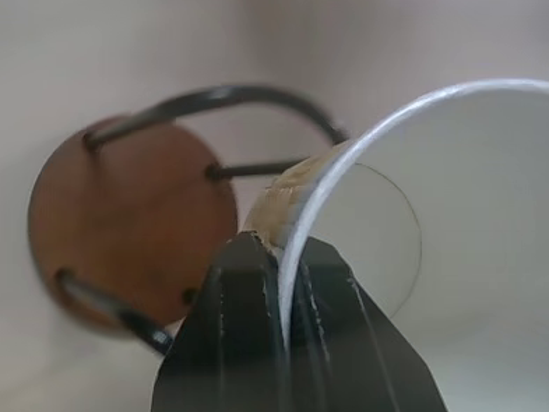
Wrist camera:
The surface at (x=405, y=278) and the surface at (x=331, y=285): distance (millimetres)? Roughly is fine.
88 mm
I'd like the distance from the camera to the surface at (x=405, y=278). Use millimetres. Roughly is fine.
156 mm
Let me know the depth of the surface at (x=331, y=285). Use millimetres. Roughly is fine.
73 mm
